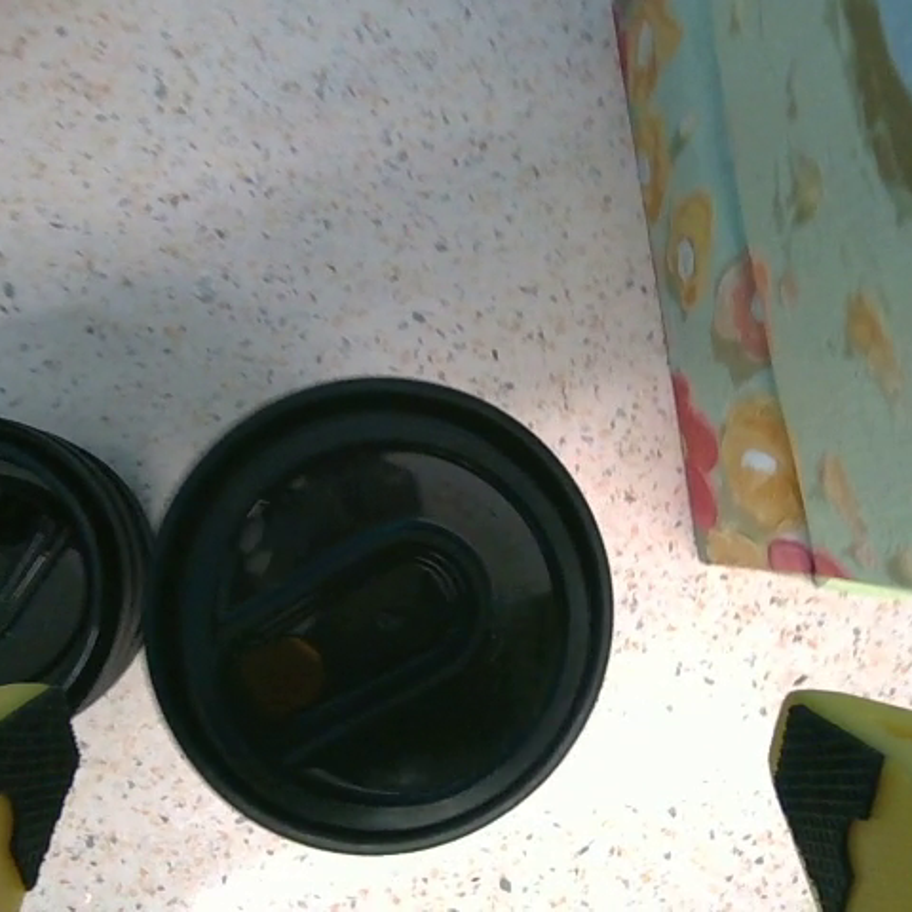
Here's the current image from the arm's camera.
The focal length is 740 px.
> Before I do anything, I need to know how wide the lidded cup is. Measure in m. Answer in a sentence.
The width across the lidded cup works out to 0.084 meters.
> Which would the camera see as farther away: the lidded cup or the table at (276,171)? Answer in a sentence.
Checking the lidded cup against the table, the farther from the camera turns out to be the table.
